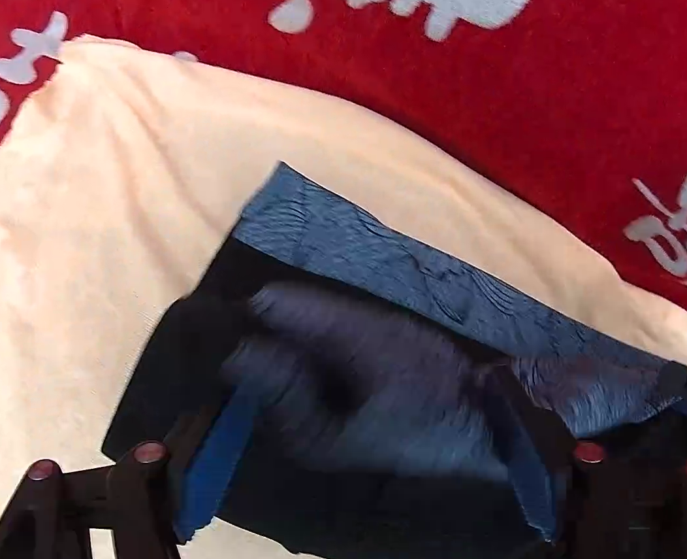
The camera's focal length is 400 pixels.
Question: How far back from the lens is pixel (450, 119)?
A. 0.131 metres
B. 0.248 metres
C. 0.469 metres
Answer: B.

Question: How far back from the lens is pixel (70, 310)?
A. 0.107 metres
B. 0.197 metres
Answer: B.

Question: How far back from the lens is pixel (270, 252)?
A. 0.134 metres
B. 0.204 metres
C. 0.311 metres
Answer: B.

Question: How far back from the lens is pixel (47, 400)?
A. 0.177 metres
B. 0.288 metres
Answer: A.

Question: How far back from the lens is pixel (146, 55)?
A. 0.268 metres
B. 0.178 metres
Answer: A.

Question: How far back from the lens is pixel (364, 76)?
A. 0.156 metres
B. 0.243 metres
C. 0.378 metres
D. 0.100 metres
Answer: B.

